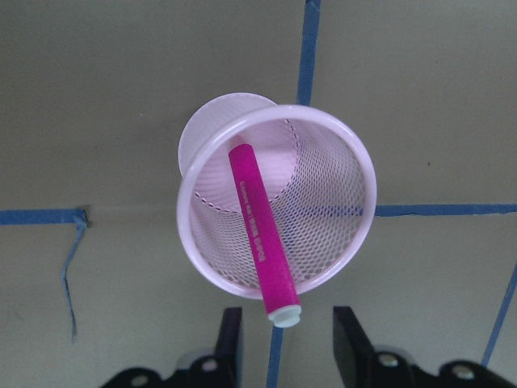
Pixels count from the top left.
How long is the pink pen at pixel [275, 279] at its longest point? My estimate is 3.9 inches.
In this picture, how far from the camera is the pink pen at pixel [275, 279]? I'd say 6.7 inches.
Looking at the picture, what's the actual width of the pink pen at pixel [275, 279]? 0.6 inches wide.
